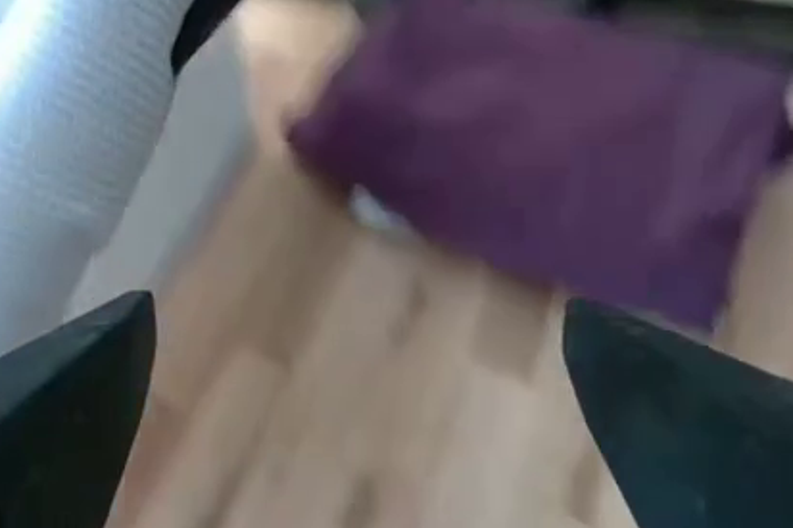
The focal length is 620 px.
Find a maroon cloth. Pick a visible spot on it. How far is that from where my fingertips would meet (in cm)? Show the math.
Where the fingertips would meet: pixel (371, 329), depth ≈ 11.0 cm
Maroon cloth: pixel (567, 139), depth ≈ 39.1 cm
Forward = object depth - fingertip depth = 39.1 - 11.0 = 28.1 cm
Right of the fingertips ≈ 15.0 cm
Down from the fingertips ≈ -7.0 cm
Total distance = sqrt(forward^2 + right^2 + down^2) = sqrt(28.1^2 + 15.0^2 + (-7.0)^2) = 32.6 cm
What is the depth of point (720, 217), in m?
0.354
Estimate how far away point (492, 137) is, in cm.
40.2
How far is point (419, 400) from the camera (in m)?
0.373
